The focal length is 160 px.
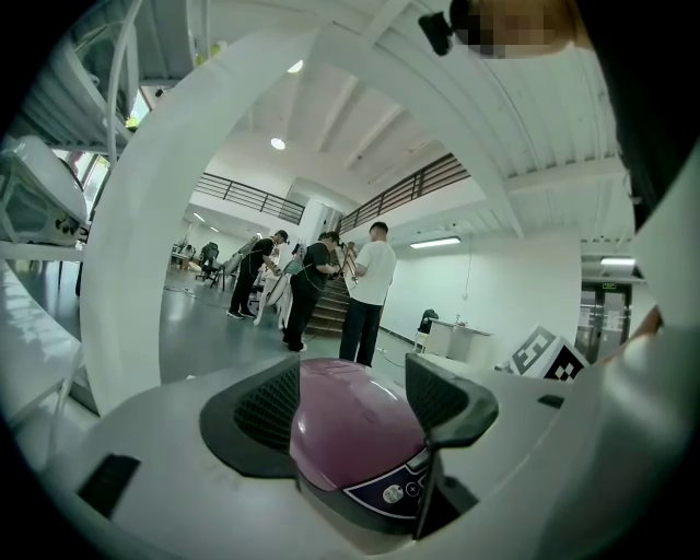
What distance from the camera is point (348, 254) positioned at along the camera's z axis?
15.315 feet

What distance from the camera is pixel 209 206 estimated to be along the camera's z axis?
424.3 centimetres

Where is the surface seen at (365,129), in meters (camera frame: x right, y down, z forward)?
(0.415, -5.185, 4.549)

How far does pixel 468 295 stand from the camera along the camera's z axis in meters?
2.720

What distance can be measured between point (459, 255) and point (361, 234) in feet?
8.402

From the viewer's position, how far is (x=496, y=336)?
6.882 feet

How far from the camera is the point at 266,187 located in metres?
5.481

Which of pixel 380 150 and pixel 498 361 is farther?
pixel 380 150

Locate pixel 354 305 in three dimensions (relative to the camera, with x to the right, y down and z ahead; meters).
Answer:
(0.011, 0.278, 1.666)

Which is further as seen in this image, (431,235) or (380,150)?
(380,150)

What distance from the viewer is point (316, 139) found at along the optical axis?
5.261 metres

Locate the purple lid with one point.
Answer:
(345,432)

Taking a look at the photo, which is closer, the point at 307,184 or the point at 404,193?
the point at 404,193

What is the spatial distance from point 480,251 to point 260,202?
22.746ft

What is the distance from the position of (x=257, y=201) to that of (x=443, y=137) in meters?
6.309

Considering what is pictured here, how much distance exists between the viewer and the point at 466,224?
8.764 ft

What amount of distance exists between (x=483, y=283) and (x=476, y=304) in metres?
0.403

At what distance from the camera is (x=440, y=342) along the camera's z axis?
2.598 m
